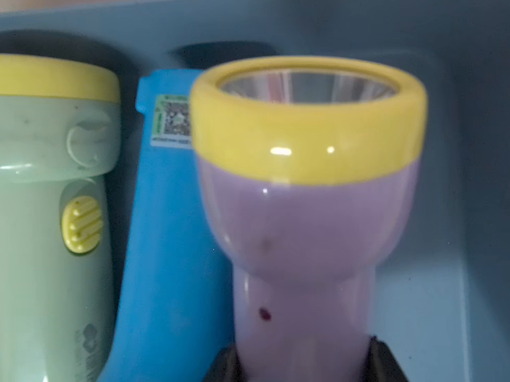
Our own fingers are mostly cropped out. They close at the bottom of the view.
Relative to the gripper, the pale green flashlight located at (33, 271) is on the left.
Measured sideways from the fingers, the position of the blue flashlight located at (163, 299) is 4.0 centimetres left.
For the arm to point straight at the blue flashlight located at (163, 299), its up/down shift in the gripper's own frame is 1.6 centimetres up.
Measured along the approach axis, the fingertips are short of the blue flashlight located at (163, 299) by 0.8 centimetres.
